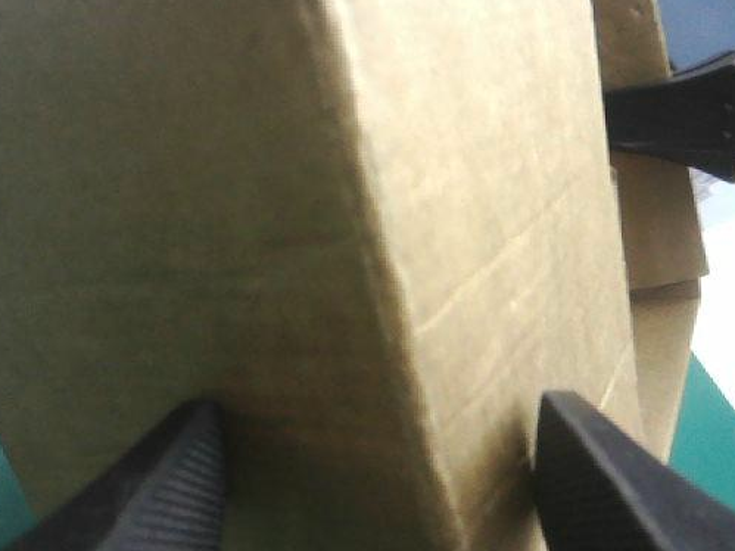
> How far into the scene is point (109,323), counting from the camera, in meters? No need to be exact. Answer in a sentence.
The camera depth at point (109,323) is 0.13 m.
> Is point (601,214) more distant from the camera than 0.5 m? Yes or no?
no
> What's the range from the camera to the point at (349,233), in meters? No need to be exact. Answer in a sentence.
In camera coordinates, the point at (349,233) has a depth of 0.09 m.
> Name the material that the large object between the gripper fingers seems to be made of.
Cardboard
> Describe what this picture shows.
A blurry close-up shows a large brown box between two dark gripper fingers, with more brown pieces, a black object and a teal surface around it.
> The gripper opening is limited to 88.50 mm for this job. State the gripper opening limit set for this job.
The gripper opening limit is 88.50 mm.
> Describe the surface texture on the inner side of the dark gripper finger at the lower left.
Parallel ridges
> closer to camera: point (302,299) or point (95,453)? Answer in a sentence.
Of point (302,299) and point (95,453), nearest the camera position is point (302,299).
